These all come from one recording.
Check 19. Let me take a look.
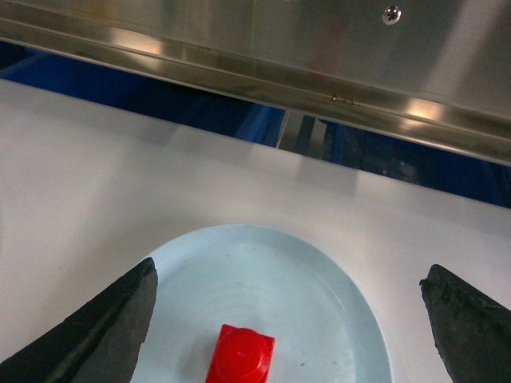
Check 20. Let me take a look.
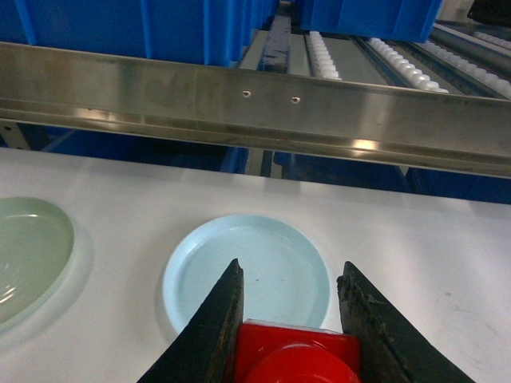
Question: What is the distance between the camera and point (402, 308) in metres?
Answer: The camera sees point (402, 308) at a depth of 0.367 metres.

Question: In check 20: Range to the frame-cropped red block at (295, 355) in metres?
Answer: The distance between the lens and the frame-cropped red block at (295, 355) is 0.070 metres.

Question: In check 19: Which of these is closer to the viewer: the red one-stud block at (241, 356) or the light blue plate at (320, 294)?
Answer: Comparing the red one-stud block at (241, 356) and the light blue plate at (320, 294), the smaller distance from the camera belongs to the red one-stud block.

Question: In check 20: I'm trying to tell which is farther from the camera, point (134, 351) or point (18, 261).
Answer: Between point (134, 351) and point (18, 261), the one lying at greater depth is point (18, 261).

